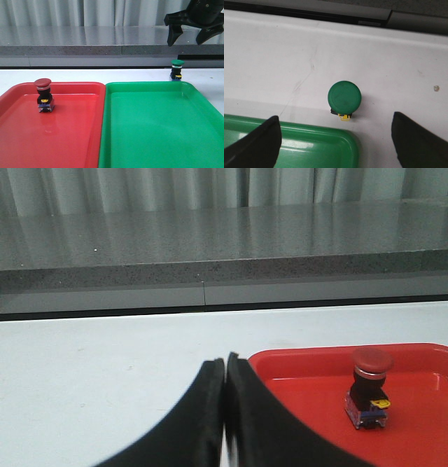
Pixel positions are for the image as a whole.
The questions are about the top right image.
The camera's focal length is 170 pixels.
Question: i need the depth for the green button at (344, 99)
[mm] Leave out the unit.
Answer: 184

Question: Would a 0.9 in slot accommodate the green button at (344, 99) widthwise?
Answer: No

